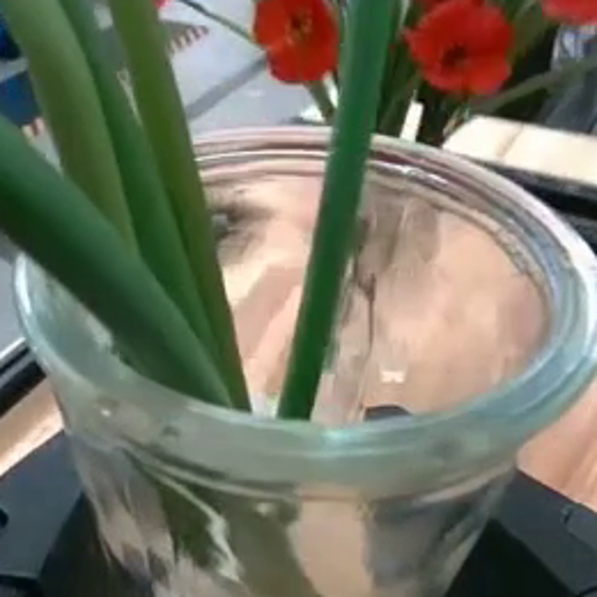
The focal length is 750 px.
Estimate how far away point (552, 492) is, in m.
0.078
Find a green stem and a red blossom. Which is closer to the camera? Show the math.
Green stem: at (327, 278), depth: about 8.0 cm
Red blossom: at (460, 37), depth: about 24.0 cm
Depths: 8.0 < 24.0
Closer: green stem
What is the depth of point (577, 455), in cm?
39.0
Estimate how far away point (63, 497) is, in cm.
7.6
